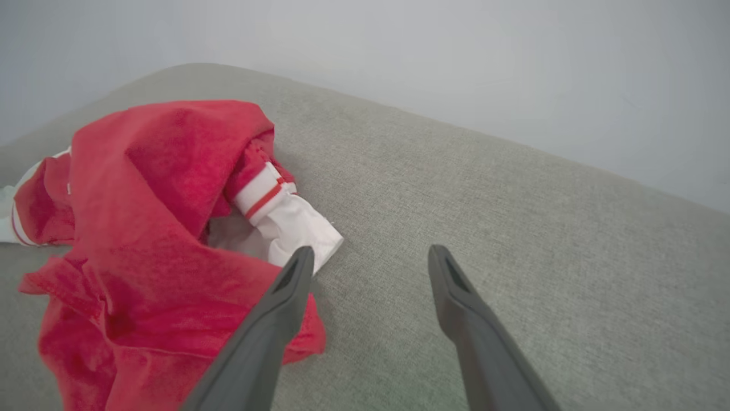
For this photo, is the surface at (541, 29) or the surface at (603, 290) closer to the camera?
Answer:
surface at (603, 290)
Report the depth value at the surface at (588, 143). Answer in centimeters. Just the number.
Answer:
40.2
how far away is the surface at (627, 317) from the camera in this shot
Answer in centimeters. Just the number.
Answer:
16.8
